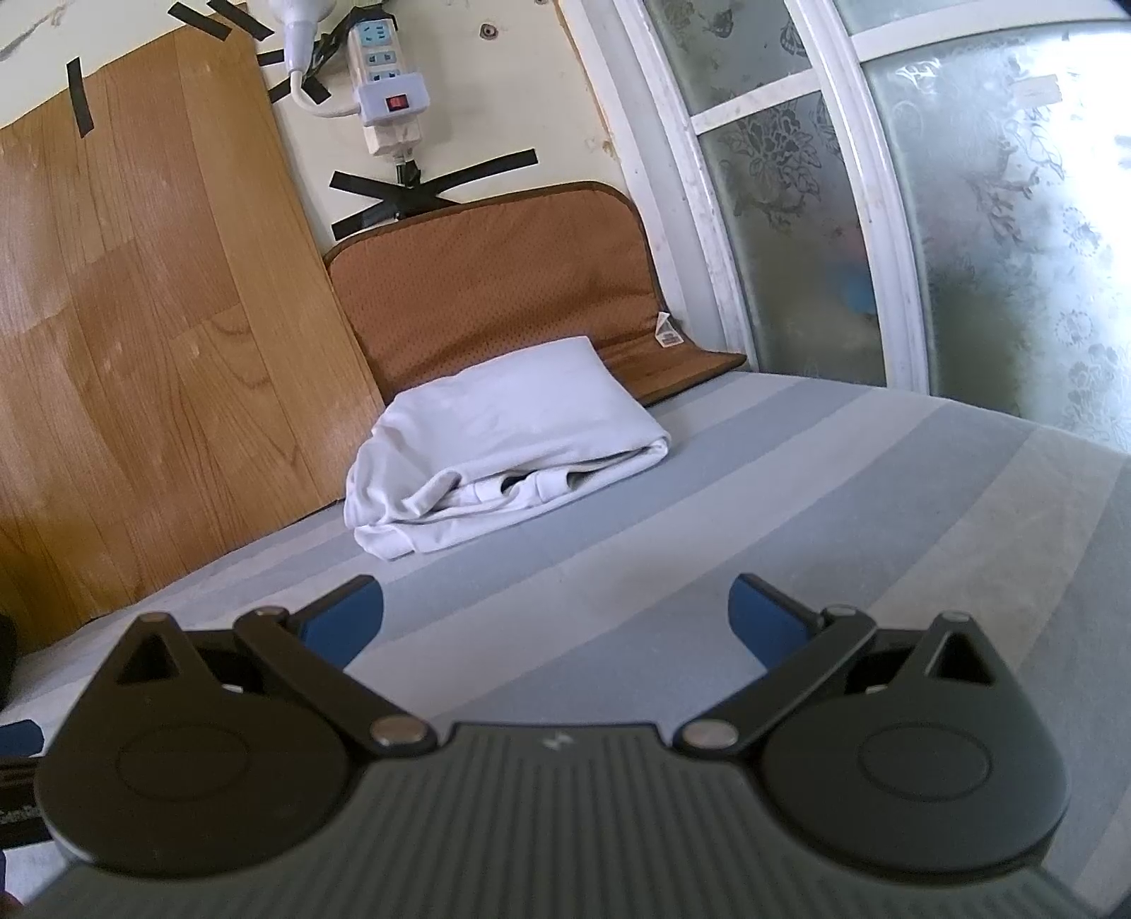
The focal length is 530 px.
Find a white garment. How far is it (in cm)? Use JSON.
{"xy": [477, 451], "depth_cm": 31.4}
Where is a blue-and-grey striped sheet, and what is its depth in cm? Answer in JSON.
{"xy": [889, 502], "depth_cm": 22.7}
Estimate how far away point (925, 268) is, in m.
0.311
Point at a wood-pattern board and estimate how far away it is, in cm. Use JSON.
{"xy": [190, 396], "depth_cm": 37.7}
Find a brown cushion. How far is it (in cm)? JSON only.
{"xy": [453, 288], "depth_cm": 43.9}
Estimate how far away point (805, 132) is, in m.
0.346
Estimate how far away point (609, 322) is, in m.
0.494
